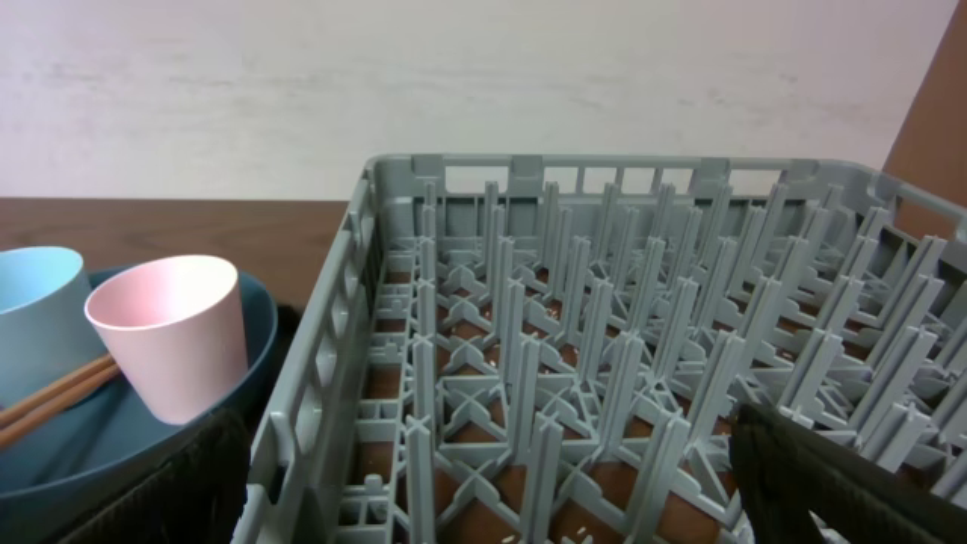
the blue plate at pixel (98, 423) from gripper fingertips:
31.3cm.
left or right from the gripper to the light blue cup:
Left.
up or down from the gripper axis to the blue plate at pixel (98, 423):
Down.
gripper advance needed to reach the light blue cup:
15.7cm.
